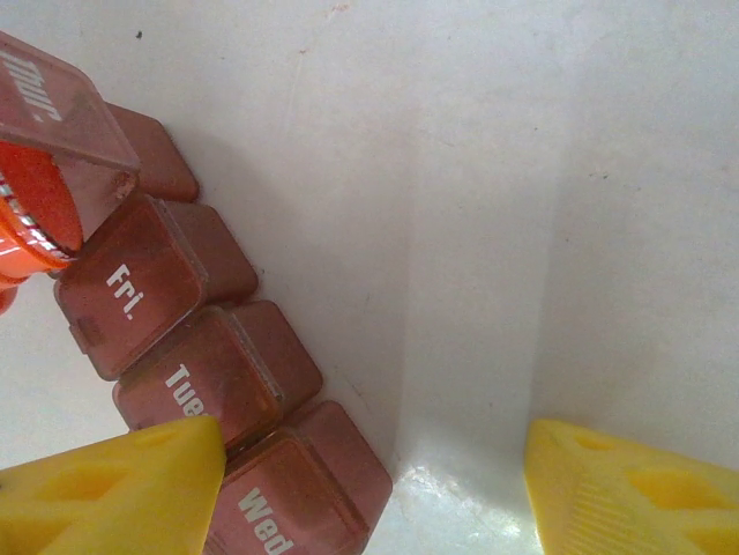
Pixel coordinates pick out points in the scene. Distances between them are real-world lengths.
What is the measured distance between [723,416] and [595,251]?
3.6 cm

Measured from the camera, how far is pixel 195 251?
0.308 ft

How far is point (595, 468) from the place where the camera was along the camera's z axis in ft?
0.227

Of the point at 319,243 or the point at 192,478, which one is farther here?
the point at 319,243

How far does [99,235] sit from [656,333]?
113mm

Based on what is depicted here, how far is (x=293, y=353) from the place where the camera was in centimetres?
10.2

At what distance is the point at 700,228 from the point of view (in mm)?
79

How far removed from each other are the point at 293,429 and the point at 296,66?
0.080 m

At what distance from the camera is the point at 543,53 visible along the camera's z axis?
0.085 meters

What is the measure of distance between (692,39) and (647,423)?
0.069 metres

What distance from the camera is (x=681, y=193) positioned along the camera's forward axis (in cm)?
7.9

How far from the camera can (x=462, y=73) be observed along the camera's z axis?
9.1 centimetres

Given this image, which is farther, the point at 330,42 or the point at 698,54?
the point at 330,42

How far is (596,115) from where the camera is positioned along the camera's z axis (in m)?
0.083

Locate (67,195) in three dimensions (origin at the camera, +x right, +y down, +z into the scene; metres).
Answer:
(-0.058, -0.016, 0.087)

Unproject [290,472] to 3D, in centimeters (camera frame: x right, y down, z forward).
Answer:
(-1.5, 3.8, 8.8)

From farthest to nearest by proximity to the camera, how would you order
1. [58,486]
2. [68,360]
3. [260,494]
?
[68,360]
[260,494]
[58,486]

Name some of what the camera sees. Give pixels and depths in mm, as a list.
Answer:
- white tabletop (520, 174): 89 mm
- Thur lid (58, 111): 81 mm
